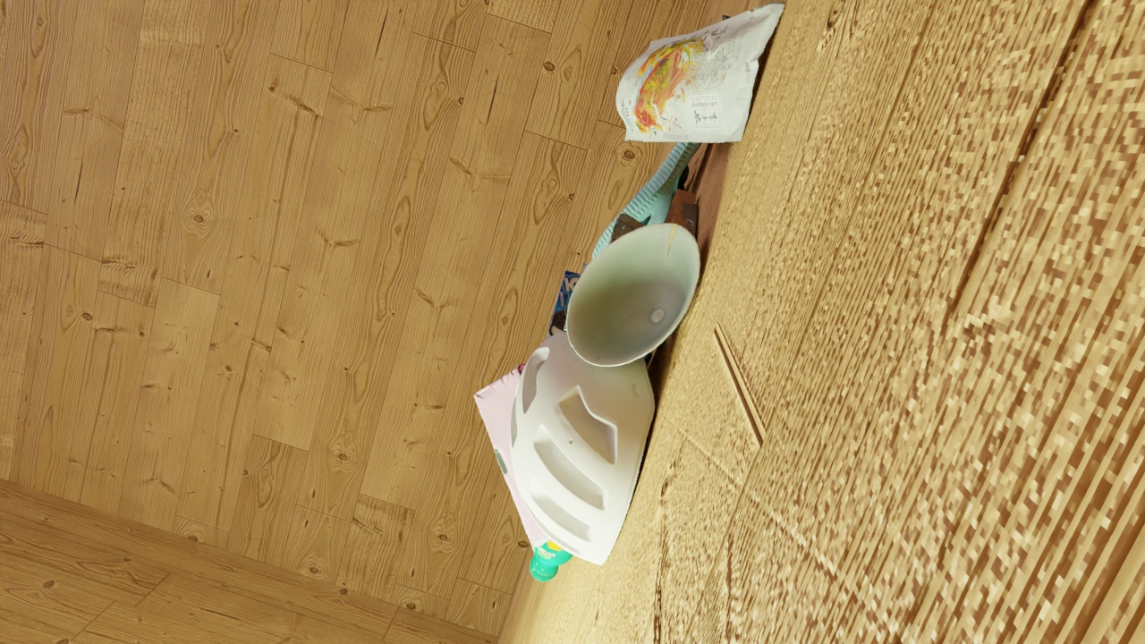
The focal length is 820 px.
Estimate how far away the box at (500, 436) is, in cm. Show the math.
Edge pixels: (504, 374), (534, 547)
Actual span ≈ 23.7 cm
Span in pixels = √((534 - 504)² + (547 - 374)²) = 176 px
Distance = focal length × actual span / span in pixels = 820 × 23.7 / 176 = 110.4 cm
